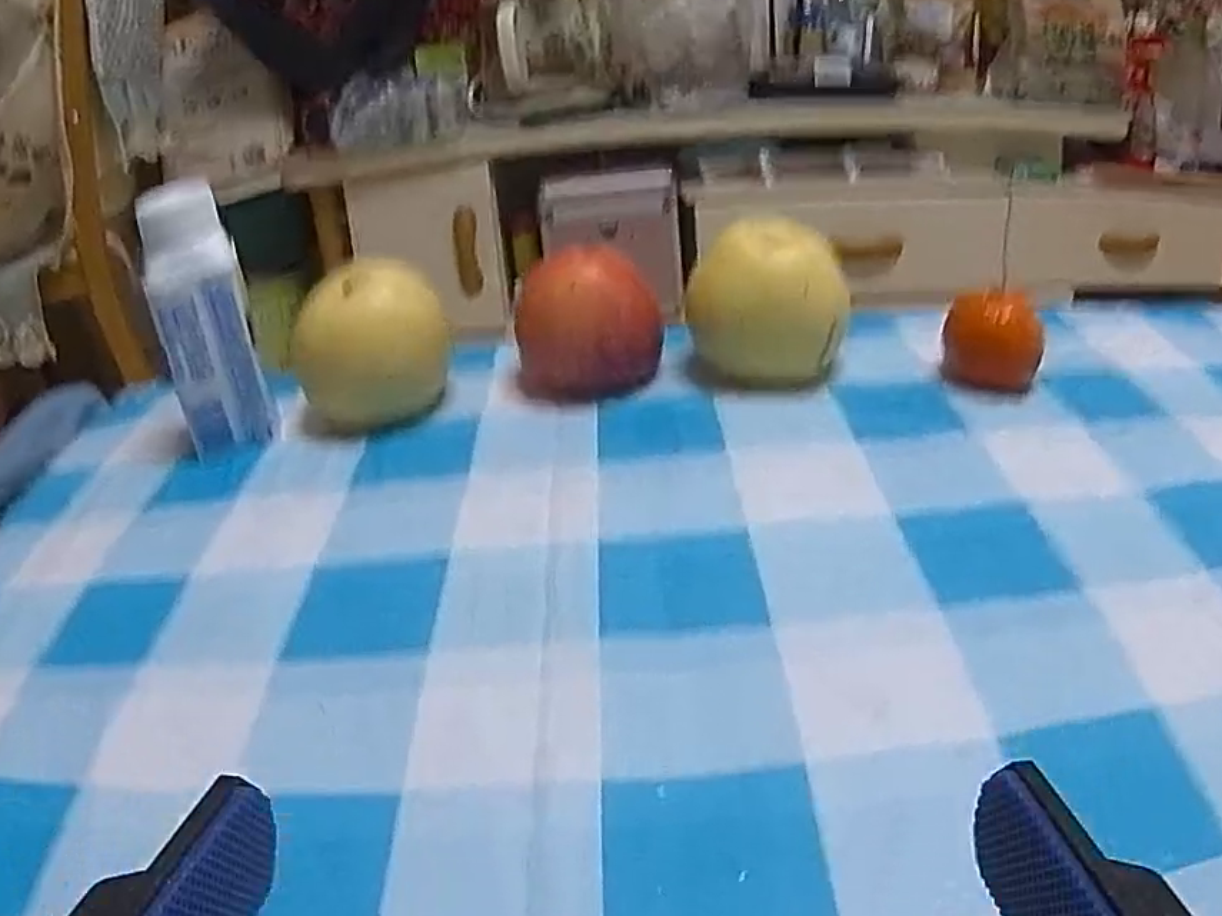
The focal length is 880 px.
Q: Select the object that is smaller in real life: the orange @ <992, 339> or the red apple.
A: the orange
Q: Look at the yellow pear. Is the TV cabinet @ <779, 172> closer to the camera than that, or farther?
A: farther
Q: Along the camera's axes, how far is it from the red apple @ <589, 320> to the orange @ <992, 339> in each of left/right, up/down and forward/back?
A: 18.9 cm to the right, then 0.6 cm down, then 1.4 cm back
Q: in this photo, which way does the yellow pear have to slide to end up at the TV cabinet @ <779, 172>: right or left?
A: right
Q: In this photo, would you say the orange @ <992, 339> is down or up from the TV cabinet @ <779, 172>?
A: down
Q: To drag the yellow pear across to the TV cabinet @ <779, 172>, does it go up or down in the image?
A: up
